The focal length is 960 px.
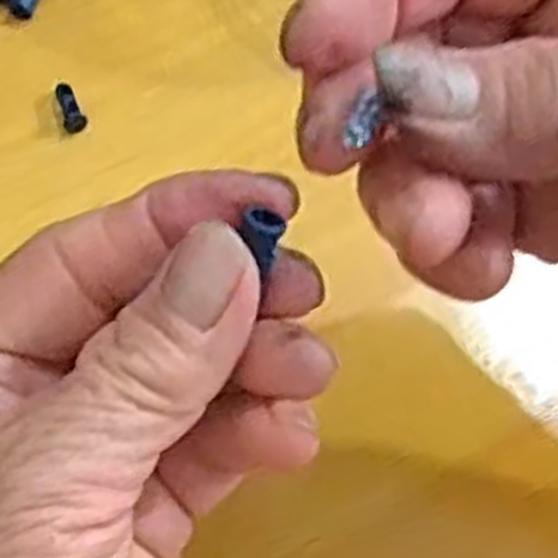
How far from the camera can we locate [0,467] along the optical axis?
14.9cm

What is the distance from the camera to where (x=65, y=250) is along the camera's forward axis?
6.80 inches

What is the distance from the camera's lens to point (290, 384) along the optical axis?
0.167 metres

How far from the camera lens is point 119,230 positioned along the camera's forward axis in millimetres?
173

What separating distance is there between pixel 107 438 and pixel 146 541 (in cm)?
4.4

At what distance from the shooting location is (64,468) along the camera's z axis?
0.488ft

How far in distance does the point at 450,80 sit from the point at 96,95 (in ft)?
0.522

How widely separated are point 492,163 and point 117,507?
0.085 meters

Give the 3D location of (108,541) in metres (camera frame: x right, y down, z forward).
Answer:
(-0.028, 0.043, 0.153)

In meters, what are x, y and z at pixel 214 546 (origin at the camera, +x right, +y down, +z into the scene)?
(-0.016, 0.068, 0.239)

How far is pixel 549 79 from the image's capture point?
0.536ft

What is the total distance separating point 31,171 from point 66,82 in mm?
32

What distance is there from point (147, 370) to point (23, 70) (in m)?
0.172

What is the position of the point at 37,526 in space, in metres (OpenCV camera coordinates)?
(-0.038, 0.039, 0.145)

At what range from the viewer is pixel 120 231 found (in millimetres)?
173

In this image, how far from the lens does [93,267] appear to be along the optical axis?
0.569ft

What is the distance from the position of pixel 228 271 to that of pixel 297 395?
0.025 metres

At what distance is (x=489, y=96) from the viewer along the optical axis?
16.5 centimetres
